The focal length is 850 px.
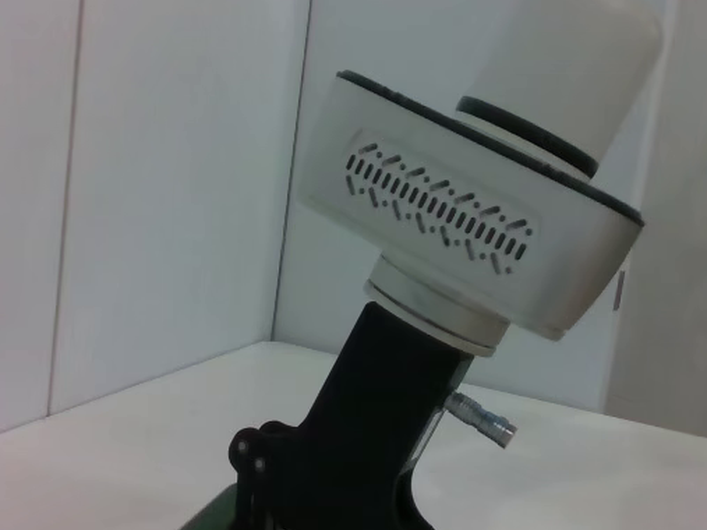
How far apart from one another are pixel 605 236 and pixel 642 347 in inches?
64.40

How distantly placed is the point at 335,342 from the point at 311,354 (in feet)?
0.134

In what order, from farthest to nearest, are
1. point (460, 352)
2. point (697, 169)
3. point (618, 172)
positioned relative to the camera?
point (697, 169)
point (618, 172)
point (460, 352)

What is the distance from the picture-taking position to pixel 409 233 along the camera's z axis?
284 mm

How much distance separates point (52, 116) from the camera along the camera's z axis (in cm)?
64.2

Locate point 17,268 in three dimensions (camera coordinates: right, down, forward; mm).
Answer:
(-249, 3, 634)

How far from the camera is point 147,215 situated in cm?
77.7

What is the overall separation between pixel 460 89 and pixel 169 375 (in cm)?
45.4

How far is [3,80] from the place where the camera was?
593 mm

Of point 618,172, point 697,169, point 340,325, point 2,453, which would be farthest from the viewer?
point 697,169

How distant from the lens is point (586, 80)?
294mm

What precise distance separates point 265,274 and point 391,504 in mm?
737

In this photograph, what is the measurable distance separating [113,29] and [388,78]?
386 millimetres

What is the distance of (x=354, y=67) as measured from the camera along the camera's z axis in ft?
3.315

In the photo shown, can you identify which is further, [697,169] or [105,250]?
[697,169]

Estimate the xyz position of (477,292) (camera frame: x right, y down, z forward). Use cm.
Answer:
(4.1, 0.9, 27.9)

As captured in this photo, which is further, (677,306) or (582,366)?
(677,306)

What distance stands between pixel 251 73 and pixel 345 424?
0.674 meters

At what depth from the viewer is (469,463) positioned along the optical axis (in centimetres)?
72.3

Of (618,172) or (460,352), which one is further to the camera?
(618,172)

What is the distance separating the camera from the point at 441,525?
59.3 centimetres

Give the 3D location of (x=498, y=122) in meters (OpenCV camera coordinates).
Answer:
(0.050, -0.050, 0.294)

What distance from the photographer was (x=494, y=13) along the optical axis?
94.4cm
